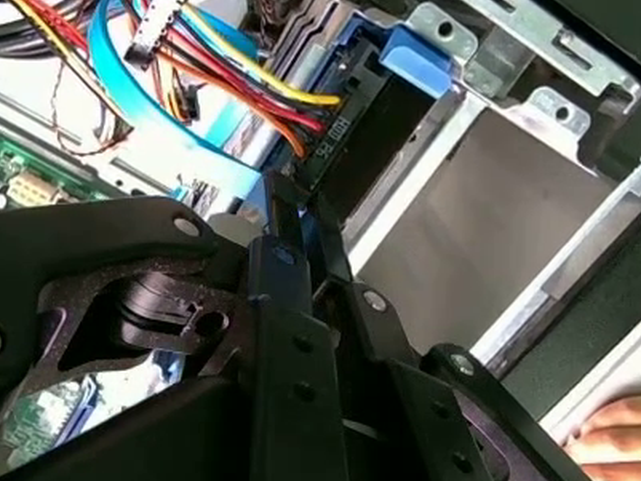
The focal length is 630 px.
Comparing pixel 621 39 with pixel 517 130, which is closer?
pixel 621 39

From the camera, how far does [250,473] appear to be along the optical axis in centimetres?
6.8

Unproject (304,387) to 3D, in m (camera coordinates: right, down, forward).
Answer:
(-0.002, 0.020, 0.086)

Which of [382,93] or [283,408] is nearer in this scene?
[283,408]

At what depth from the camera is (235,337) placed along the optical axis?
0.100m

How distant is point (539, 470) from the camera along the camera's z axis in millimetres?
105

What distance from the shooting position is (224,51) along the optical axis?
144 mm

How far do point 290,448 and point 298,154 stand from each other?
9.5 cm

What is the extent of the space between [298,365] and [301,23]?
166 millimetres

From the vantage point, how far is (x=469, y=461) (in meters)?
0.089

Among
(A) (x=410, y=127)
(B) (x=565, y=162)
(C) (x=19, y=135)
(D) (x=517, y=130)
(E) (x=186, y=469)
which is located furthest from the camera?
(C) (x=19, y=135)

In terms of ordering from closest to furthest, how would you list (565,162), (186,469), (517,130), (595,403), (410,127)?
1. (186,469)
2. (410,127)
3. (565,162)
4. (517,130)
5. (595,403)

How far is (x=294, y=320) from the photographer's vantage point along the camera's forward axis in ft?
0.326

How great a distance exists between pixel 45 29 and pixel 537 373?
7.47 inches

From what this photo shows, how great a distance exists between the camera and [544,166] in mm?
225

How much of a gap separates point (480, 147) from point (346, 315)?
0.592ft

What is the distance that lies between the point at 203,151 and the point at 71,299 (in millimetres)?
73

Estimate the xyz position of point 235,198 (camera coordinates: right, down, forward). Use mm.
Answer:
(-23, -11, 169)

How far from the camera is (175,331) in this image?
11.0cm

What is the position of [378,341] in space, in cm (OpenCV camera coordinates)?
(1.0, 1.8, 11.6)

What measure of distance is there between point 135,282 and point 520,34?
97 mm

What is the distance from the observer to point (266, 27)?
0.850 feet

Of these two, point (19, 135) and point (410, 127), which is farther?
point (19, 135)
